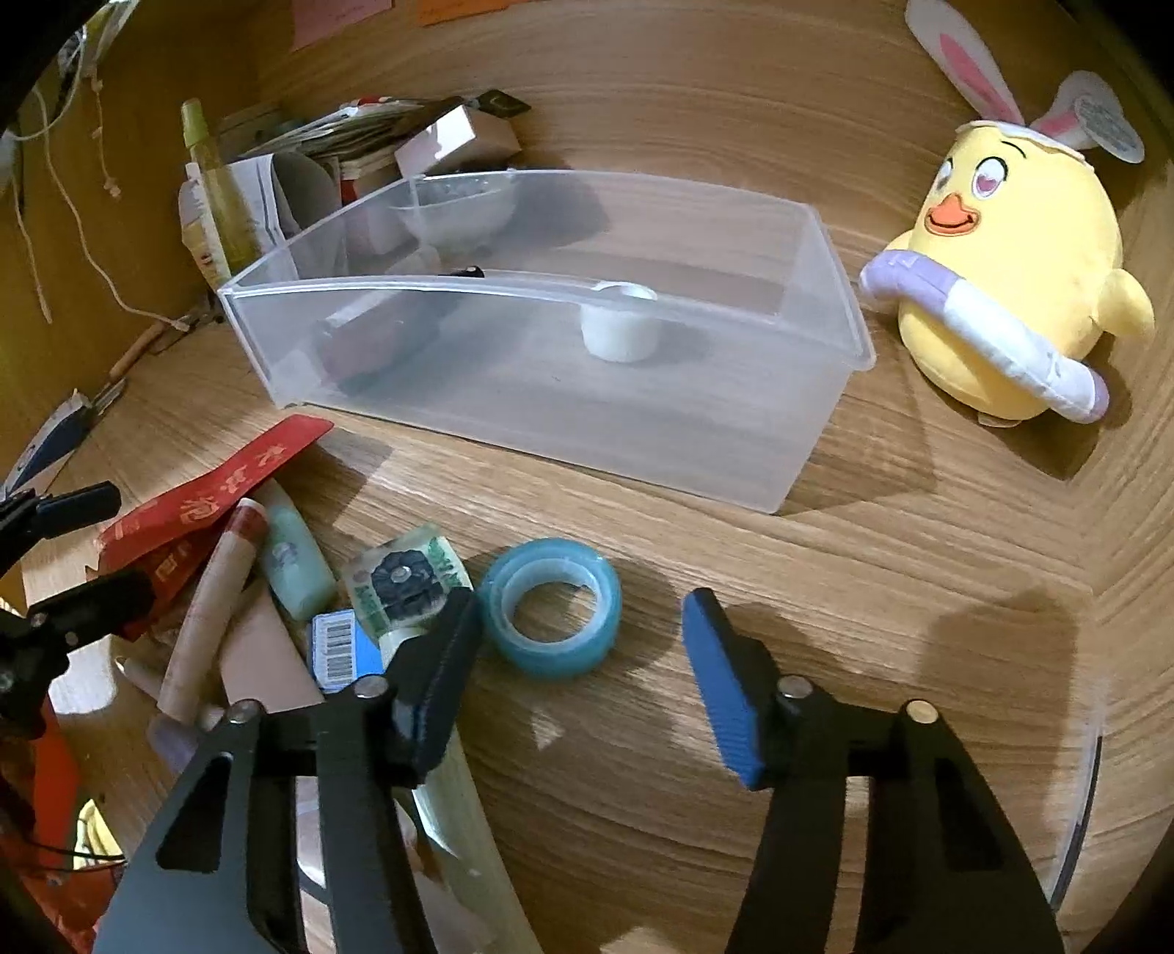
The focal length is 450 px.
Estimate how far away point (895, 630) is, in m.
0.121
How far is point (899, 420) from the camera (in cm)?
18.5
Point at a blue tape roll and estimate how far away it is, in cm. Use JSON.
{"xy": [532, 564], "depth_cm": 13.1}
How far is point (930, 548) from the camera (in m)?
0.139
